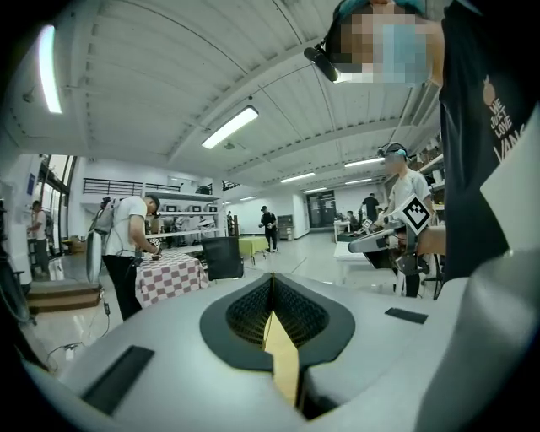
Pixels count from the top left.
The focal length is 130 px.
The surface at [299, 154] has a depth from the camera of 3.6 m.
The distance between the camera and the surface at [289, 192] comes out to 5.6 m.
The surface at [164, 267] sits 1.0 m from the camera.
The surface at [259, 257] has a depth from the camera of 3.9 m.
